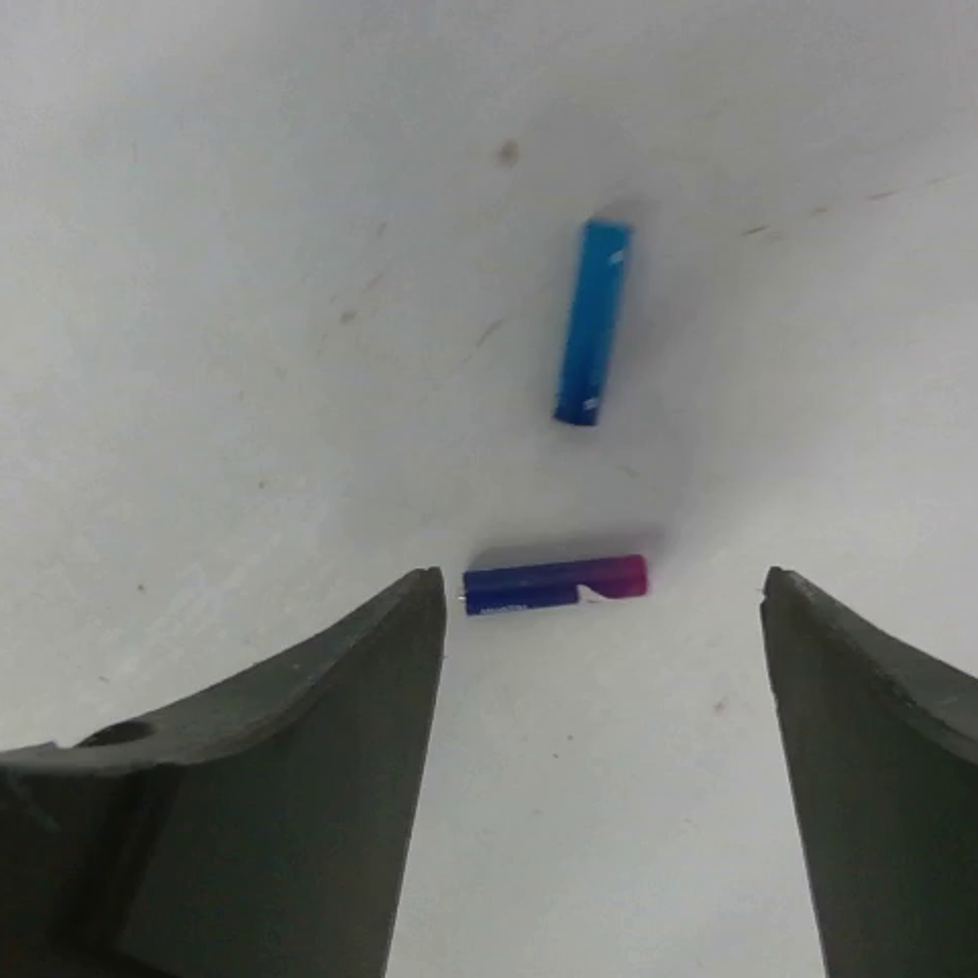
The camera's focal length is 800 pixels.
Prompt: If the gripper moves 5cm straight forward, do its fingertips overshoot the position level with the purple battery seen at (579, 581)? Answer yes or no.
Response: Yes

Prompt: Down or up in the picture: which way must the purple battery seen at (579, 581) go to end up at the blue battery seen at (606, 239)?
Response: Up

